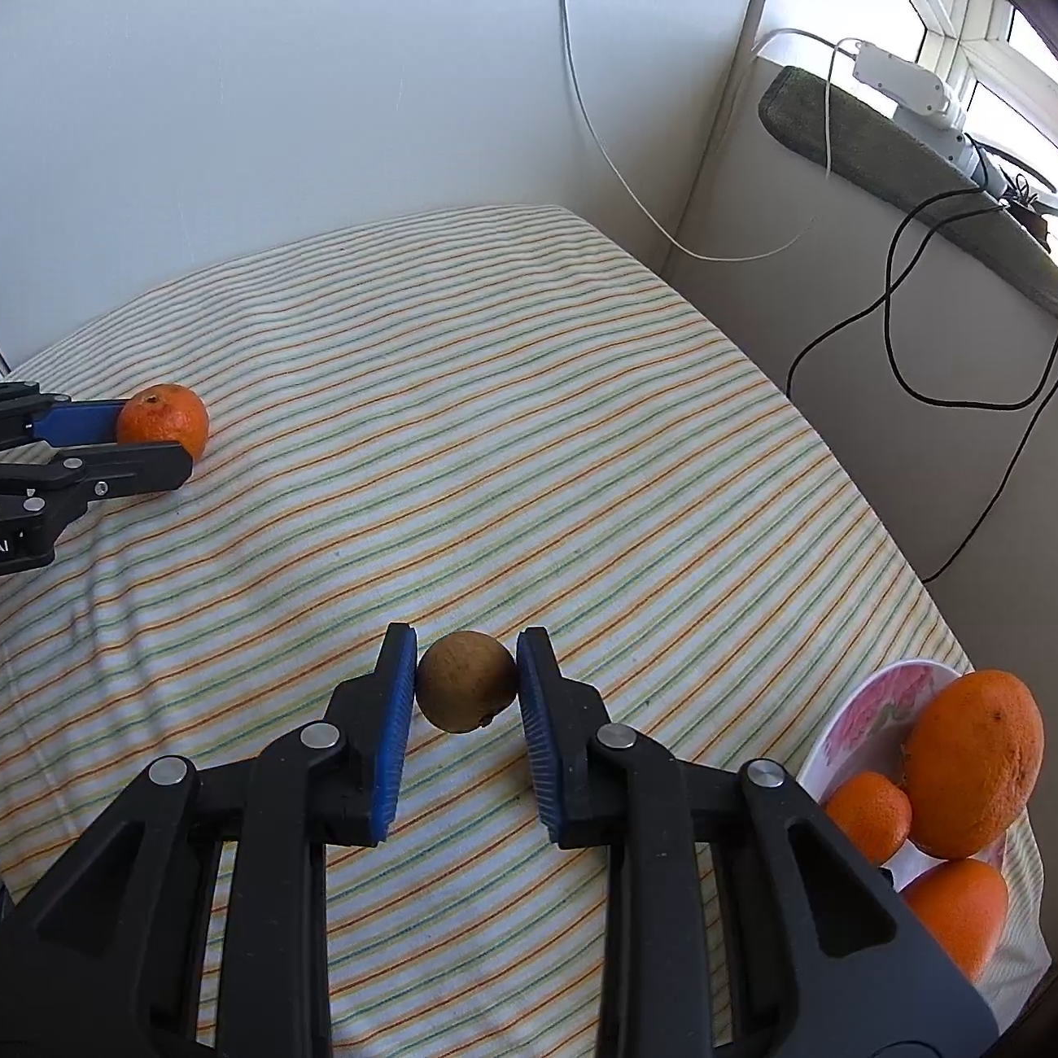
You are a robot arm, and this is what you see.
estimated width of the kiwi: 2.5 cm
the kiwi depth from viewpoint: 10.9 cm
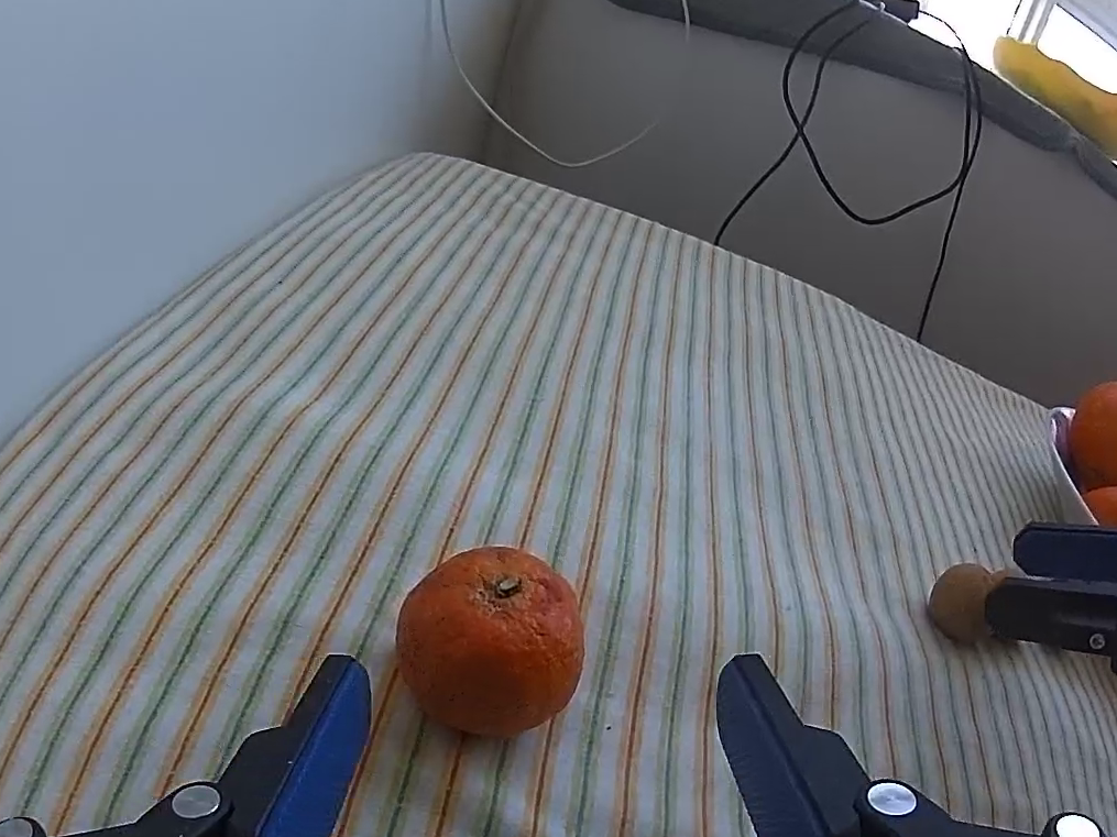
estimated width of the small orange mandarin: 3.6 cm
the small orange mandarin depth from viewpoint: 12.1 cm
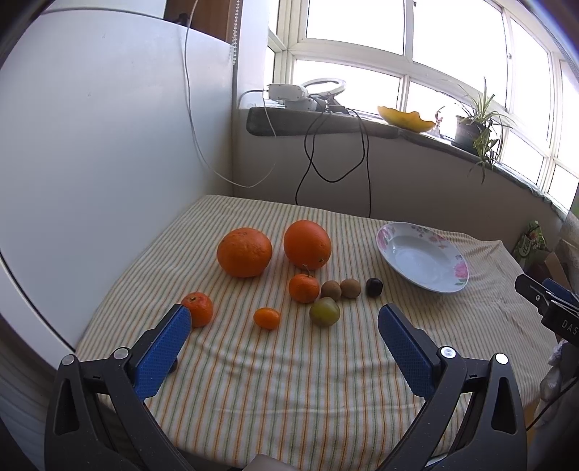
estimated width of the tiny orange fruit: 2.9 cm
the tiny orange fruit depth from viewpoint: 22.2 cm
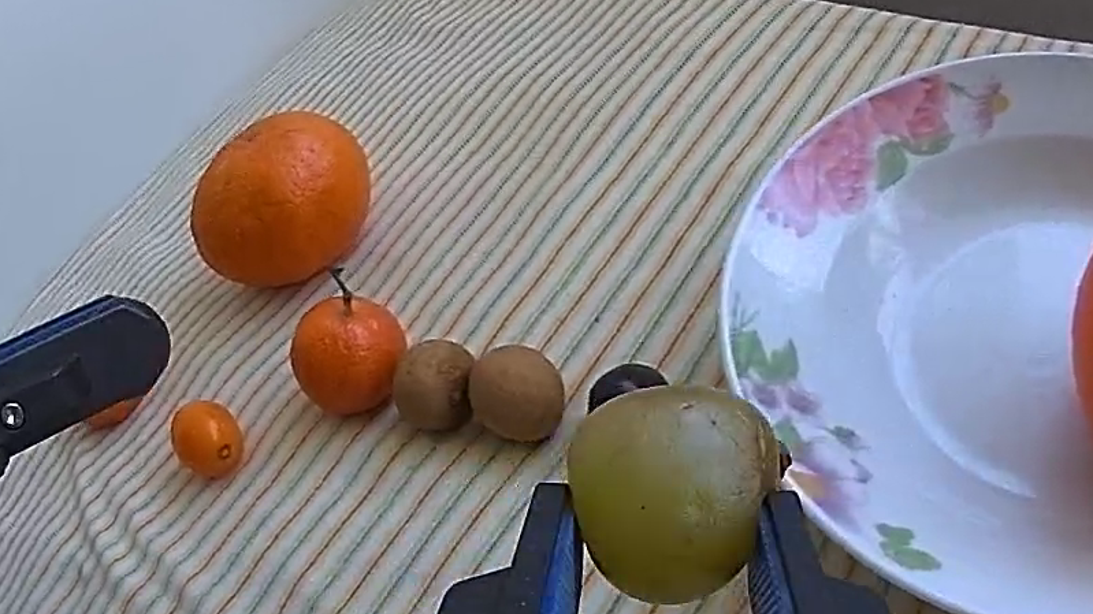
estimated width of the green fruit: 2.7 cm
the plate depth from viewpoint: 14.2 cm
